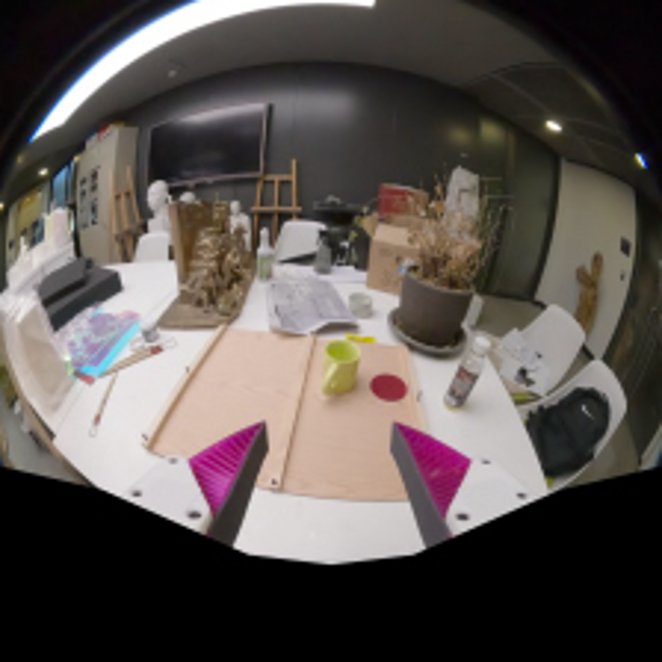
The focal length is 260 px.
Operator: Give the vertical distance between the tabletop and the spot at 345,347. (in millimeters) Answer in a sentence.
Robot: Its height is 83 mm.
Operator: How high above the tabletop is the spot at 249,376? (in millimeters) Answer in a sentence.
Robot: Its height is 0 mm.
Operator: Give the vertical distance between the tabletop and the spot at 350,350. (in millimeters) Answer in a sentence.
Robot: Its height is 81 mm.
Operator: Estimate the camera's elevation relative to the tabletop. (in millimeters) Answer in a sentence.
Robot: It's 435 mm up.
